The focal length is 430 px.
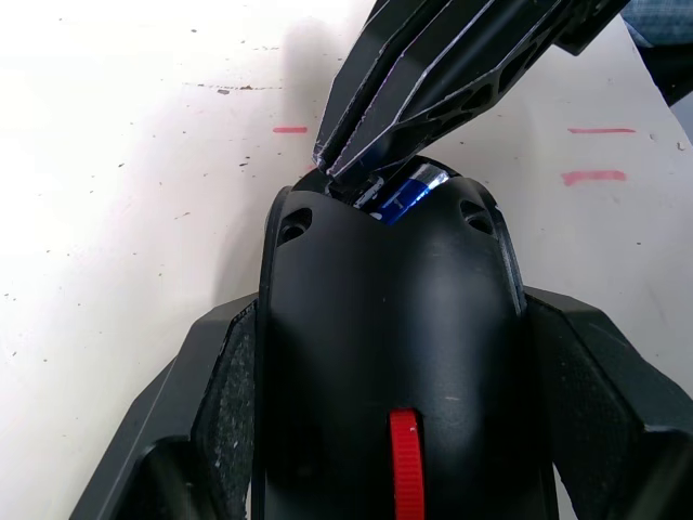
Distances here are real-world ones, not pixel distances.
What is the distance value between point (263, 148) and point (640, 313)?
0.123m

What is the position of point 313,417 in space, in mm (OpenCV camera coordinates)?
(-7, 27, 75)

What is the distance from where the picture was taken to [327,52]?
0.165 meters

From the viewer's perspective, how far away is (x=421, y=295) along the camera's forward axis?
82 millimetres

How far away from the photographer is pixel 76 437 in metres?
0.098

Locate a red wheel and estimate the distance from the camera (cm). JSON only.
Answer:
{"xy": [403, 469], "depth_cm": 6.5}

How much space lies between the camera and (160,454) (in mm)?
54

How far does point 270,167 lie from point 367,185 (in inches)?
2.17

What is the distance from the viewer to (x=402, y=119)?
8.6cm

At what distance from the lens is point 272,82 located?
6.16 inches

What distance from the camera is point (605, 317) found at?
7.1 cm

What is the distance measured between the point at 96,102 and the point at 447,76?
5.25 inches

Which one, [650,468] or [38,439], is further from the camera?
[38,439]

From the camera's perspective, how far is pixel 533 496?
0.073 metres

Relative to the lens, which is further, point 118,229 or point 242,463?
point 118,229

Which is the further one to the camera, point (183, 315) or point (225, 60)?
point (225, 60)

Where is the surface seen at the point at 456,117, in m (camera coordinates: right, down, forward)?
(0.023, -0.032, 0.092)

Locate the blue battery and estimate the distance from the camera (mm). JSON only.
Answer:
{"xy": [410, 194], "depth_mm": 91}
